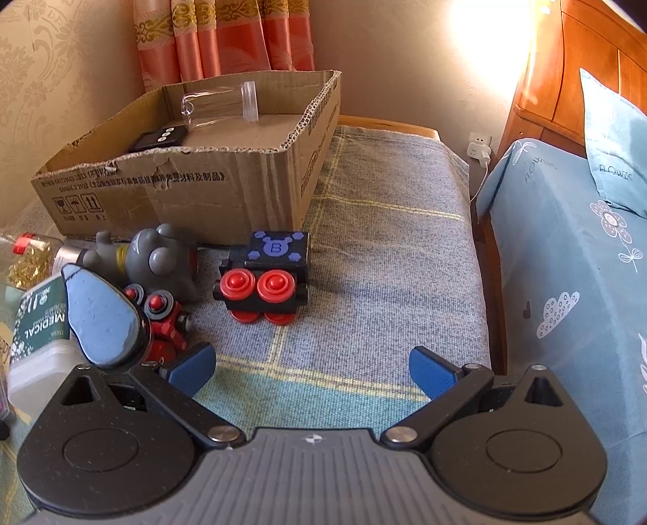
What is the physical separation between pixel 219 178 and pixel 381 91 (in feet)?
3.119

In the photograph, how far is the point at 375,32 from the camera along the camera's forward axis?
701 millimetres

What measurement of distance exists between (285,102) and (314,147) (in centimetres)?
18.7

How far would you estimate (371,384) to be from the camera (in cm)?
14.7

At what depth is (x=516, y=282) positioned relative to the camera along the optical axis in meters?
0.610

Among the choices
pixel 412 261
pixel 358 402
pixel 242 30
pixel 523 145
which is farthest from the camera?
pixel 523 145

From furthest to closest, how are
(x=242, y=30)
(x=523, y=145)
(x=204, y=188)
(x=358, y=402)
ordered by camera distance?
(x=523, y=145) > (x=242, y=30) > (x=204, y=188) > (x=358, y=402)

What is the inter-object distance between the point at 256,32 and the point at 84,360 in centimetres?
69.3

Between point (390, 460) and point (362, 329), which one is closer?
point (390, 460)

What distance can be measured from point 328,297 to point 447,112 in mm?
1006

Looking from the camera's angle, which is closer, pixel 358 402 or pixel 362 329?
pixel 358 402

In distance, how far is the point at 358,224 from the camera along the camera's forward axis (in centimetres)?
22.6

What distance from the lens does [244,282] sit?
15.6 centimetres

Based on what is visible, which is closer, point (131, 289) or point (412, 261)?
point (131, 289)

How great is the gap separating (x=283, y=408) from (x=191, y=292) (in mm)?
89

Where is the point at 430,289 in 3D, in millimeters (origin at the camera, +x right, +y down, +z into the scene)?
(74, 7, 183)

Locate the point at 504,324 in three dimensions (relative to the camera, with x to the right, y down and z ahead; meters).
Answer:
(0.466, 0.116, 0.628)

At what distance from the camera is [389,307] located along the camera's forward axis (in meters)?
0.177

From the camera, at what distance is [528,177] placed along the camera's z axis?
599 mm

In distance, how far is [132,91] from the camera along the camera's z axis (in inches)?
17.46

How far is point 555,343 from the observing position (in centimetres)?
41.0

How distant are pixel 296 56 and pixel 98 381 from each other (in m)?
0.950

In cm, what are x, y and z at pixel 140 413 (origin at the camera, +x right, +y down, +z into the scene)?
(-4.0, 3.1, 5.6)
